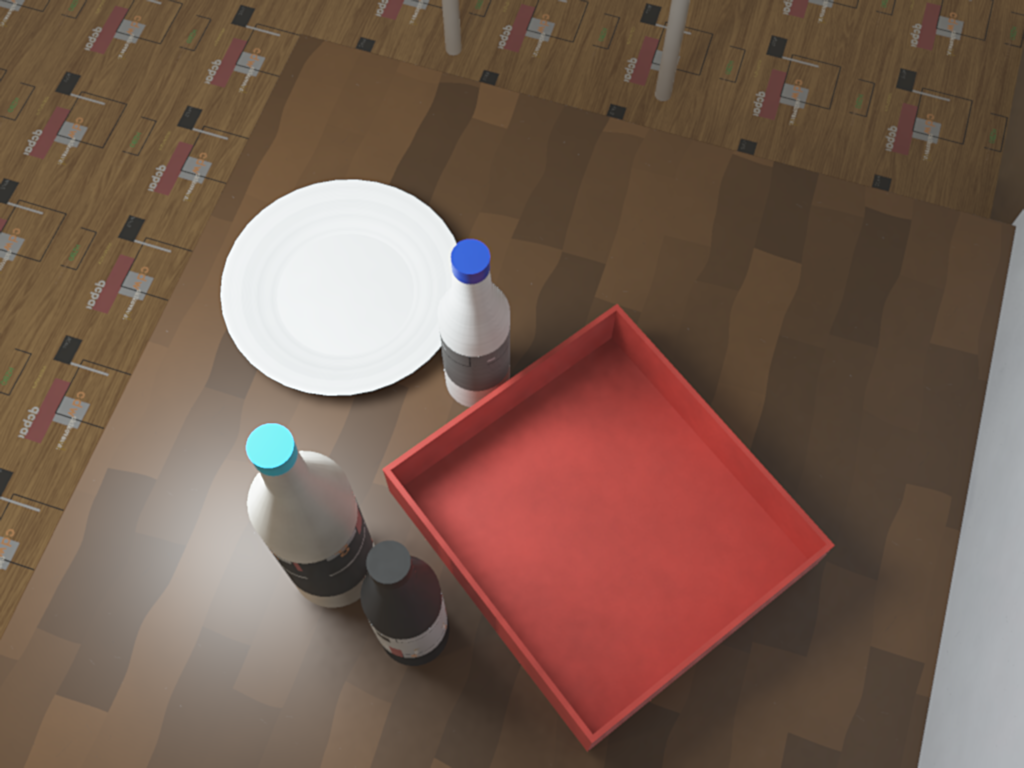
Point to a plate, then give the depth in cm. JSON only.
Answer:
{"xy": [338, 287], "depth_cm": 113.3}

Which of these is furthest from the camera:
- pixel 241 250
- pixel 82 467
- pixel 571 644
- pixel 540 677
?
pixel 82 467

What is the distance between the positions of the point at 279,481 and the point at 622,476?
381mm

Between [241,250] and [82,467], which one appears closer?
[241,250]

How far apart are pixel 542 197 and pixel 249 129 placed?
1.00 meters

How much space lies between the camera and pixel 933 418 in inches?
42.67

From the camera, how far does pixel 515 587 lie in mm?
1018

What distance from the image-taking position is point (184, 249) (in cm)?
192.5

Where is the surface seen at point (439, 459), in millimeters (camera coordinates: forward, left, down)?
(1062, 66, 68)

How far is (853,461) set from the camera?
106.7 centimetres

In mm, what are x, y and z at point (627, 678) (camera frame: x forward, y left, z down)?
(988, -97, 248)

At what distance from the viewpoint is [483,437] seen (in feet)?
3.52

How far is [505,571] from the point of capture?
1.02m

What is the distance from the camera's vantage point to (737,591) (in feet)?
3.34

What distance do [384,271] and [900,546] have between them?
54.1cm

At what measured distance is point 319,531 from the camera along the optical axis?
83.6 centimetres

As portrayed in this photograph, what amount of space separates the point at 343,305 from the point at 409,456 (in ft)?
0.65

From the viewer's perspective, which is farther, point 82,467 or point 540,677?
point 82,467
